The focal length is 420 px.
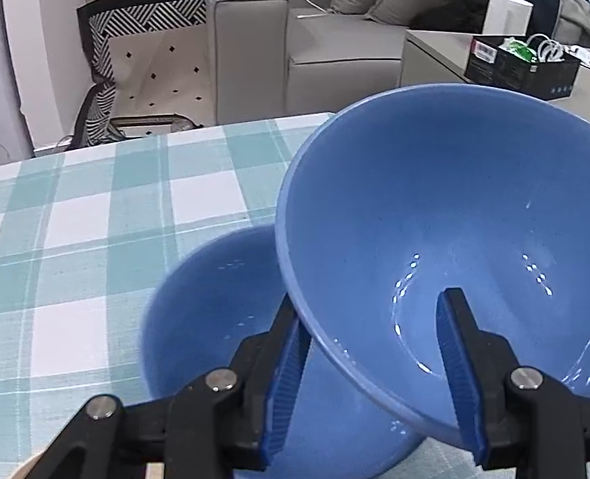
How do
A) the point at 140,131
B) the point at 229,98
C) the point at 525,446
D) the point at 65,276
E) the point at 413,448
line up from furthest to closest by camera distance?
the point at 140,131
the point at 229,98
the point at 65,276
the point at 413,448
the point at 525,446

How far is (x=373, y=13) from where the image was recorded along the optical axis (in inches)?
49.81

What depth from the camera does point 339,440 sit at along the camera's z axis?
0.754ft

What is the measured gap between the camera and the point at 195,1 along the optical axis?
144.5cm

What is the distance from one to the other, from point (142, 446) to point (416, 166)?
0.537ft

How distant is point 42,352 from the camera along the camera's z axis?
11.72 inches

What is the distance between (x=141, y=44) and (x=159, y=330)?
5.441 ft

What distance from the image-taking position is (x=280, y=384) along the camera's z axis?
87 millimetres

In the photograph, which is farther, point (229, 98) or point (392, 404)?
point (229, 98)

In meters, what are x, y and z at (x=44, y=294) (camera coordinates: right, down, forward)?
(-0.241, 0.058, 0.340)

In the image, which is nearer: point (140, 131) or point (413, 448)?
point (413, 448)

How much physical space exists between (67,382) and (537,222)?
0.345 m

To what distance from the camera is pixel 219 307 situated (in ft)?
0.877

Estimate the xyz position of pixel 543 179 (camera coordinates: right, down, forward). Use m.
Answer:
(0.121, -0.028, 0.176)

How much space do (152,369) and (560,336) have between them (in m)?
0.201

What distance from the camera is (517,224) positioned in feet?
0.607

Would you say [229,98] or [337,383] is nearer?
[337,383]

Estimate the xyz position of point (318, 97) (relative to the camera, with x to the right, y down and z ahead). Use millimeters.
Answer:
(55, -374, 1050)

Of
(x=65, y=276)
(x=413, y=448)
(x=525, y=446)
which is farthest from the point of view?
(x=65, y=276)

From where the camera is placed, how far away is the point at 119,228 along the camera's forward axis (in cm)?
40.6

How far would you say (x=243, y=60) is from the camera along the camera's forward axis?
3.088 ft

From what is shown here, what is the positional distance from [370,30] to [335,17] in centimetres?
16.8

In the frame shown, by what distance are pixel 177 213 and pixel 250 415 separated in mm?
370
